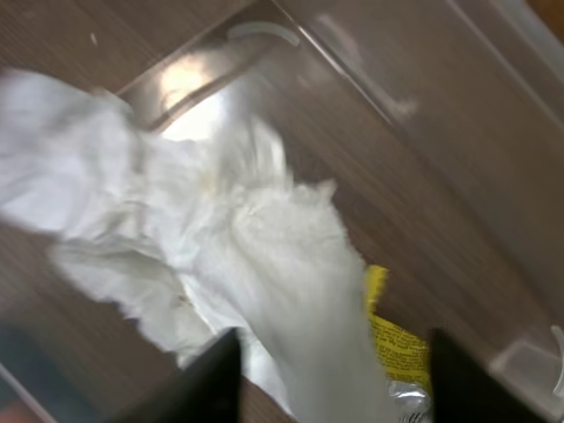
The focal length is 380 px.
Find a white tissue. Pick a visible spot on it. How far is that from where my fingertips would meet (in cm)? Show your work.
Where the fingertips would meet: pixel (335, 347), depth ≈ 9.5 cm
White tissue: pixel (201, 241), depth ≈ 17.1 cm
Ahead = object depth − fingertip depth = 17.1 − 9.5 = 7.6 cm
Right of the fingertips ≈ -6.1 cm
Down from the fingertips ≈ -2.1 cm
Distance = √(ahead² + right² + down²) = √(7.6² + (-6.1)² + (-2.1)²) = 10.0 cm
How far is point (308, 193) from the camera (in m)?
0.202
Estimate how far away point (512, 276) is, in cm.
21.7
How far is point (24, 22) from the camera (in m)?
0.190
